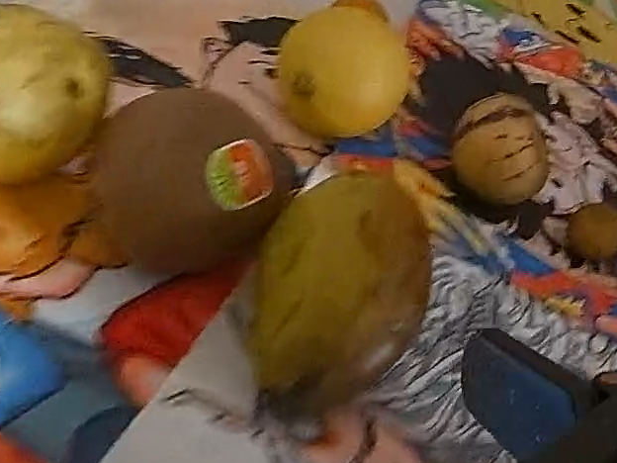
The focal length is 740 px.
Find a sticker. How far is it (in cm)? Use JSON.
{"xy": [241, 176], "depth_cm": 20.0}
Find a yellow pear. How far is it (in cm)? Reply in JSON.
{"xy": [16, 95], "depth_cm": 19.7}
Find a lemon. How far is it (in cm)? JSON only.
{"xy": [345, 73], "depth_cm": 27.9}
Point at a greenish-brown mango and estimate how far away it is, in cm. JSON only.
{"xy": [341, 276], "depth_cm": 18.1}
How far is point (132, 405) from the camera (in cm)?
17.8
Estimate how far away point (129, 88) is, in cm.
28.9
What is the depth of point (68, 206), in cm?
22.5
